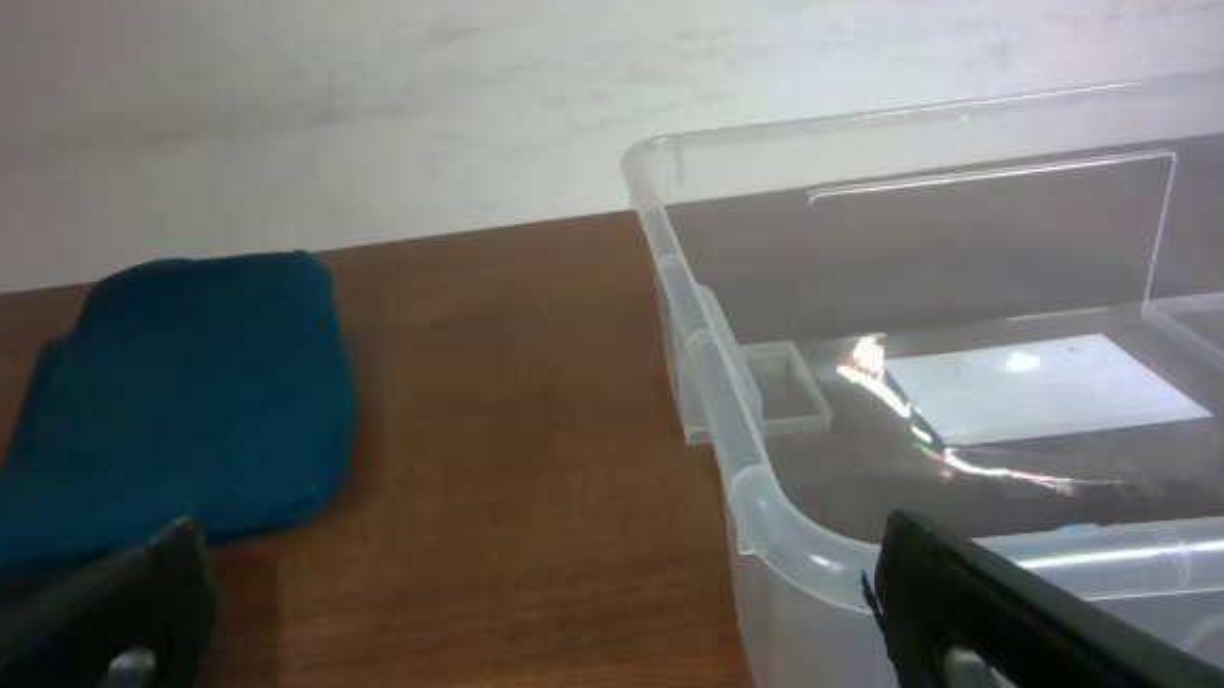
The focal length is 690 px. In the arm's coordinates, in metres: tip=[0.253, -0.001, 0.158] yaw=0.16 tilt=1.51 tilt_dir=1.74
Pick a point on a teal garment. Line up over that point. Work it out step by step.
Teal garment: pixel (189, 411)
Going straight down, the gripper lands: below the picture
Offset right in the picture ≈ -0.206 m
Offset up in the picture ≈ 0.222 m
Picture right, in the arm's axes = (cos(yaw), sin(yaw)) = (cos(0.16), sin(0.16)) = (0.987, 0.159)
Picture up, in the arm's axes = (-sin(yaw), cos(yaw)) = (-0.159, 0.987)
Move = offset right × picture right + offset up × picture up = -0.206 × (0.987, 0.159) + 0.222 × (-0.159, 0.987) = (-0.239, 0.186) m
New position = tip + move = (0.253, -0.001) + (-0.239, 0.186) = (0.014, 0.185) m
Length of the move = √((-0.239)² + 0.186²) = 0.303 m
Already lined up (within 0.02 m)? 0.303 ≥ 0.02, so no
